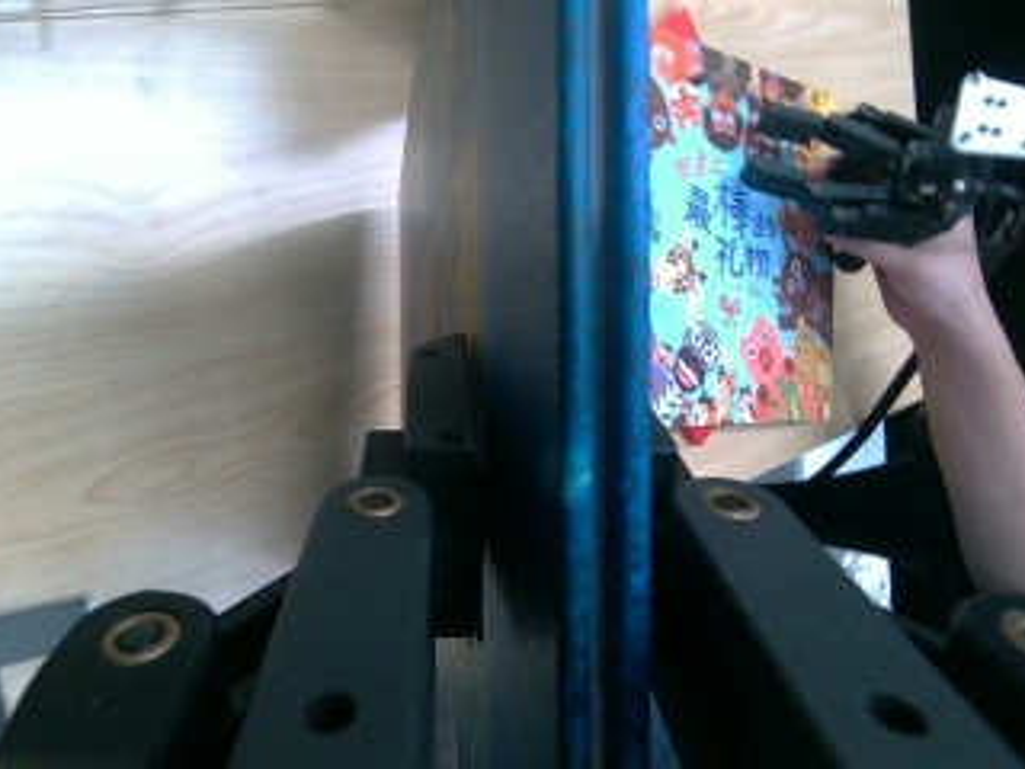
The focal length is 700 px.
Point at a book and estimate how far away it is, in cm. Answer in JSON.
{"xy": [741, 273], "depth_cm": 49.1}
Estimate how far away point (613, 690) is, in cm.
6.5
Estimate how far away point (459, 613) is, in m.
0.090
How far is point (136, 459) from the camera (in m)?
0.305
